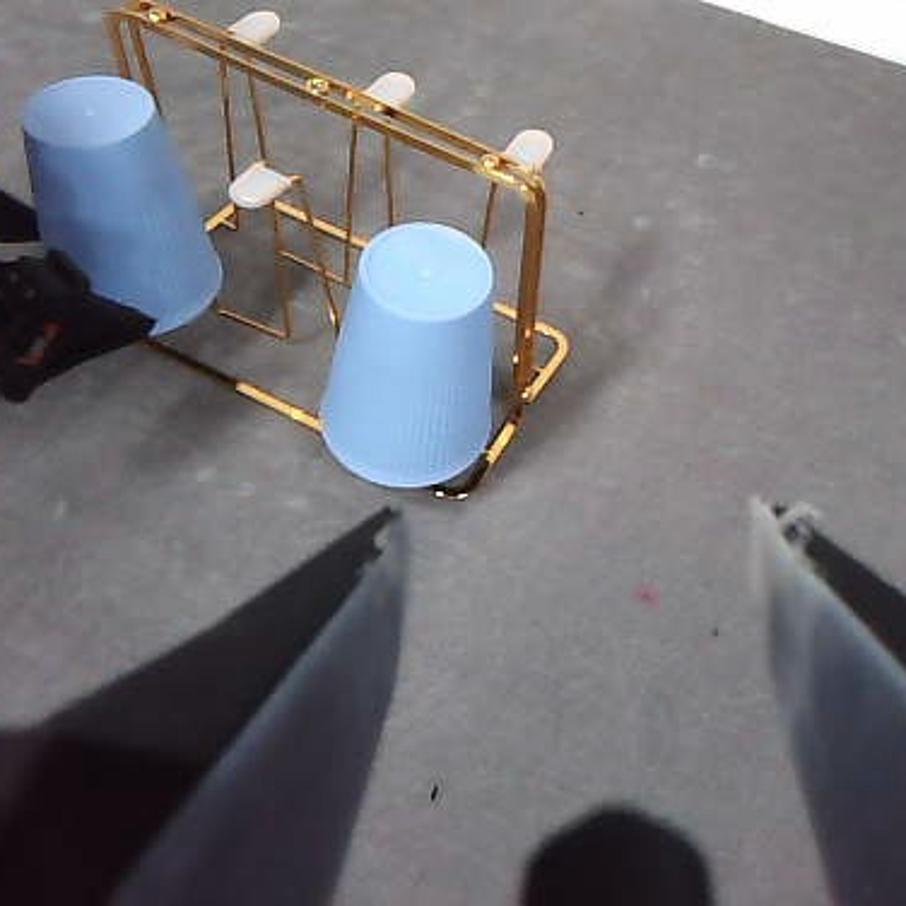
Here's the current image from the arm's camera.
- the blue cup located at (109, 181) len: 12.3 cm.
